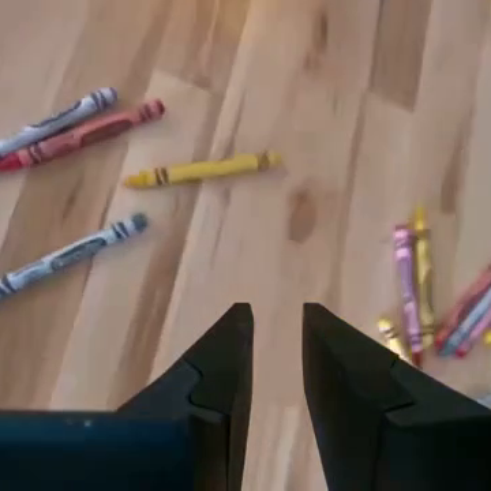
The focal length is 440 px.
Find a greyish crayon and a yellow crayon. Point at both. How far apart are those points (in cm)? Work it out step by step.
Greyish crayon: pixel (130, 227), depth ~ 23.4 cm
Yellow crayon: pixel (247, 162), depth ~ 25.9 cm
Difference in the image plane ~ 7.4 cm
Depth difference = 25.9 - 23.4 = 2.5 cm
Total distance = sqrt(difference in the image plane**2 + depth difference**2) = sqrt(7.4**2 + 2.5**2) = 7.8 cm
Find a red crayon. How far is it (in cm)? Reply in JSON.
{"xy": [96, 130], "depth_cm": 23.3}
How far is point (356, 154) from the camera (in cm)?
28.9
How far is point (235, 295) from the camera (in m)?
0.249
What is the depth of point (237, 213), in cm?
25.7
